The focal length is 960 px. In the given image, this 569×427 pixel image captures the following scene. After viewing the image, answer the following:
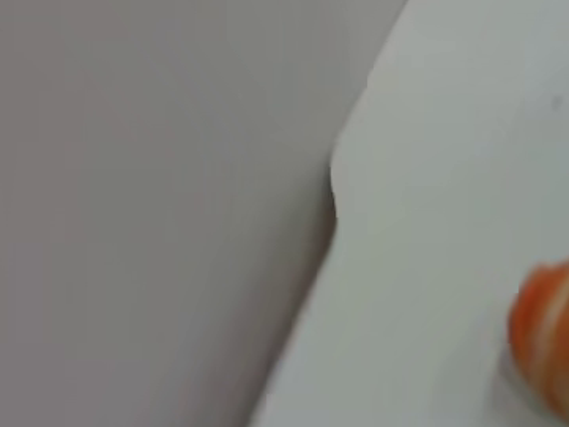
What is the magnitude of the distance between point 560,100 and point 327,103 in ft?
0.358

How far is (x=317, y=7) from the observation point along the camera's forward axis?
45.4 centimetres

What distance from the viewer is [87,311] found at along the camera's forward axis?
1.161 feet

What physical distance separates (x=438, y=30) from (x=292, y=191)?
0.409 feet

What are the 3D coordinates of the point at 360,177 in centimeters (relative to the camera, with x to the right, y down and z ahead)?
(3.7, -1.8, 47.0)

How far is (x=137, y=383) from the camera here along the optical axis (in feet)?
1.262

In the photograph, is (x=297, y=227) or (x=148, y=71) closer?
(x=148, y=71)

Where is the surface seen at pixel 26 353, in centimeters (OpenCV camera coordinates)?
(-8.9, 4.9, 33.0)

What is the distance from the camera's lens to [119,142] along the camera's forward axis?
354 millimetres

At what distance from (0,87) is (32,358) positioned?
0.314 feet

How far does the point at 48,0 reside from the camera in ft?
1.029

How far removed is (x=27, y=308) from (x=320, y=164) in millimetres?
193

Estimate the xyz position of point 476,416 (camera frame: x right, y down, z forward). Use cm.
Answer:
(7.4, 7.9, 37.3)

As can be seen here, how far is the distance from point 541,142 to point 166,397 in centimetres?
20.2

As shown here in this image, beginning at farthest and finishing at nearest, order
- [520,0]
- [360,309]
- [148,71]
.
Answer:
[520,0] > [360,309] > [148,71]

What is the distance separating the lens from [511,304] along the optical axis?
15.57 inches

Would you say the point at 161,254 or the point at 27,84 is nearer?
the point at 27,84

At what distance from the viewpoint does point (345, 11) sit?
0.478 m

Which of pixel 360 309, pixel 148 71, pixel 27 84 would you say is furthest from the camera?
pixel 360 309

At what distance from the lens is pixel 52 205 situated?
33.1 cm

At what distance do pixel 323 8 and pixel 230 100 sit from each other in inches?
3.25

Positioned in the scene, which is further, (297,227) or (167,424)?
(297,227)

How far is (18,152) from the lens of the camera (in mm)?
313
